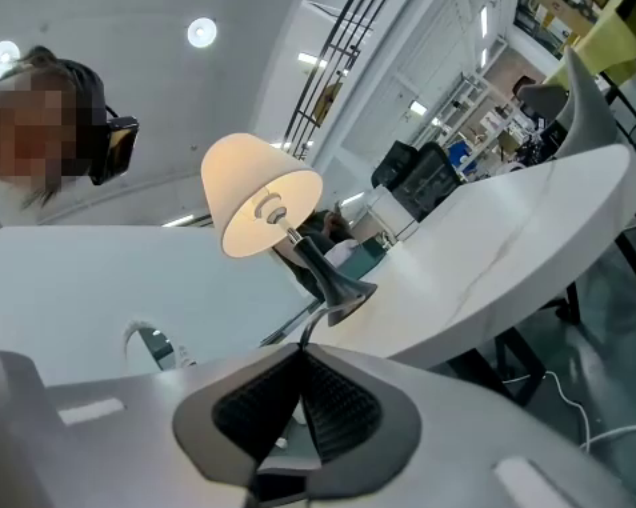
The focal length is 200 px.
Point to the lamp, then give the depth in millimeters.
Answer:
(263,204), 327 millimeters

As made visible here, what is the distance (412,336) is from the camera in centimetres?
9.4

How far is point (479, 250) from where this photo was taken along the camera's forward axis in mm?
112

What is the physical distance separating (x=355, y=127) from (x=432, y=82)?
6.707 ft

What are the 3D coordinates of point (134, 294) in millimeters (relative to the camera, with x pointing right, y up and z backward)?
(-1802, -412, -1540)

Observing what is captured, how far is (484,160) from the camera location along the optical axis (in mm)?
2153

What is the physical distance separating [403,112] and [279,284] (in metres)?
4.180

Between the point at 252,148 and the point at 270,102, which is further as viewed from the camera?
the point at 270,102

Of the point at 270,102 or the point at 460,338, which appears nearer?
the point at 460,338

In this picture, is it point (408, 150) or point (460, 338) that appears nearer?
point (460, 338)

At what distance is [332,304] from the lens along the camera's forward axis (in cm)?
30.2

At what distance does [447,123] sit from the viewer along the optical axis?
7.793 feet

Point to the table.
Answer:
(512,244)

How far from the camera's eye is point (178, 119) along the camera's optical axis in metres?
3.437

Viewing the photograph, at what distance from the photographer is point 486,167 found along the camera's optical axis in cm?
217.3

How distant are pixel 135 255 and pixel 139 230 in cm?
34.8

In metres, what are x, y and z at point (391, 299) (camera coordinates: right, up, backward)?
(0.070, -0.043, -0.186)

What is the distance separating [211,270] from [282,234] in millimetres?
1999

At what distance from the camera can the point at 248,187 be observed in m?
0.247
